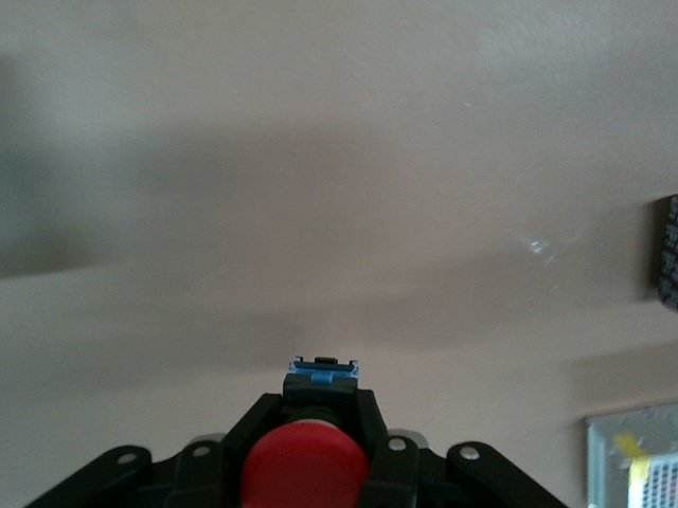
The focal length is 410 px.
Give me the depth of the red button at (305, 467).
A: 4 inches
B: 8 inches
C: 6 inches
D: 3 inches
A
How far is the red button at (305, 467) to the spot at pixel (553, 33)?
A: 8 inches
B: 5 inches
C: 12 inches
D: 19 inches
A
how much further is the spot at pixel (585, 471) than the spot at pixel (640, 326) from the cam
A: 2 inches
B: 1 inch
A
